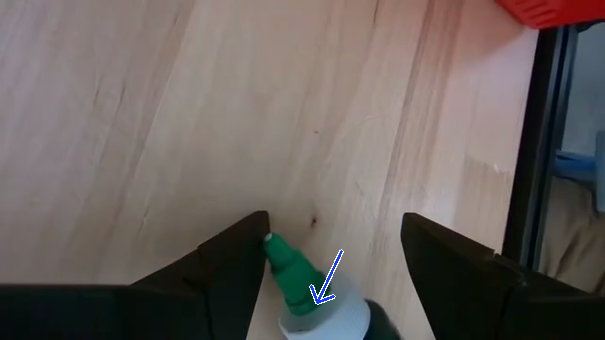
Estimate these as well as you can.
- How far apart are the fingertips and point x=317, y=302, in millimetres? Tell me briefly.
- 26 mm in a straight line.
